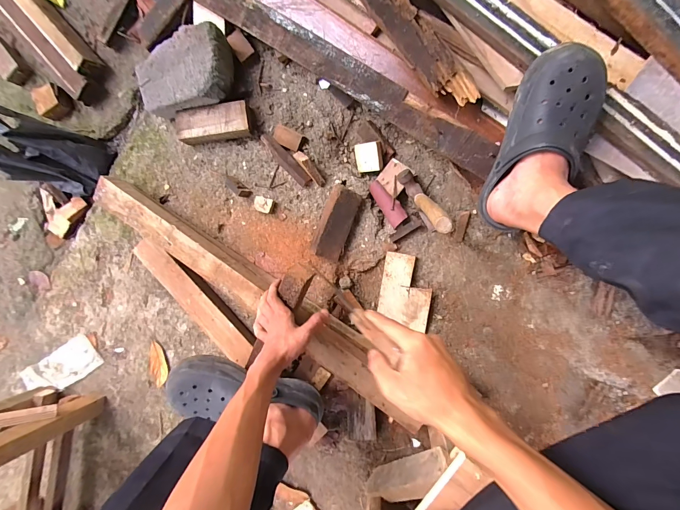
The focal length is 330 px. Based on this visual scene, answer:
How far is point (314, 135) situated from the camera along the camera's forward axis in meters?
0.708

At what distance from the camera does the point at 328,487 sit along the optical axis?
28.50 inches

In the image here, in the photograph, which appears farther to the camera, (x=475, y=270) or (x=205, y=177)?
(x=205, y=177)

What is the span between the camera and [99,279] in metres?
0.802

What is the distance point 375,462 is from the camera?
0.696 meters

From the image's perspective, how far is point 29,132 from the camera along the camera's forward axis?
687mm

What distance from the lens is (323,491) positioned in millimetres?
727

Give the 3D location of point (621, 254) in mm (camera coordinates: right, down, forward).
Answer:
(310, 0, 361)

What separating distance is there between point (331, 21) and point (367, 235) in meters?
0.424

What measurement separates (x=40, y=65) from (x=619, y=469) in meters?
1.279

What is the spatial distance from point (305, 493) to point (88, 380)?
592 millimetres

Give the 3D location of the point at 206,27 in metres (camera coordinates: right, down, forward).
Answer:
(-0.257, -0.436, 0.631)

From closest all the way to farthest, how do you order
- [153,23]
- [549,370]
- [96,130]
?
[549,370] < [153,23] < [96,130]

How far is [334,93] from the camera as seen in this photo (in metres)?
0.673

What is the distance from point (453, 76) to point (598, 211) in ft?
1.044

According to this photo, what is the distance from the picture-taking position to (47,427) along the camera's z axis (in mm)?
674

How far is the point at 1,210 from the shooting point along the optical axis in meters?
0.843

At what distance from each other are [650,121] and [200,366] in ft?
2.641

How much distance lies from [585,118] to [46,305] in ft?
3.913

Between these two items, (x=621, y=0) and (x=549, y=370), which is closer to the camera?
(x=621, y=0)

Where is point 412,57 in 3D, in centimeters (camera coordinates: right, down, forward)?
(12.4, -33.7, 56.0)

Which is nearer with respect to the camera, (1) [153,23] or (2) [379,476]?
(2) [379,476]

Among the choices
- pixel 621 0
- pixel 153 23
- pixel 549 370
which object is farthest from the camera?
pixel 153 23
